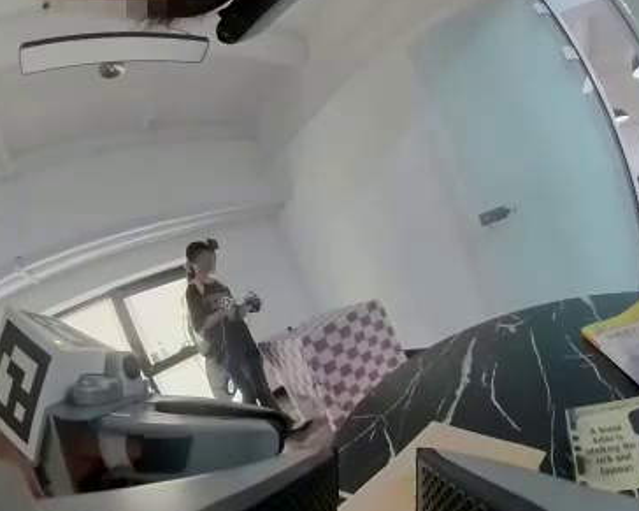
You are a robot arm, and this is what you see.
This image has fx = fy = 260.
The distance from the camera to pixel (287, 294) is 128.3 in.
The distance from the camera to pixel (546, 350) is 13.6 in.
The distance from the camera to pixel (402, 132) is 74.6 in.
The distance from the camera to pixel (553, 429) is 7.3 in.
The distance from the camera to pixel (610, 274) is 36.5 in.
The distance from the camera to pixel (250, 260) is 125.2 in.
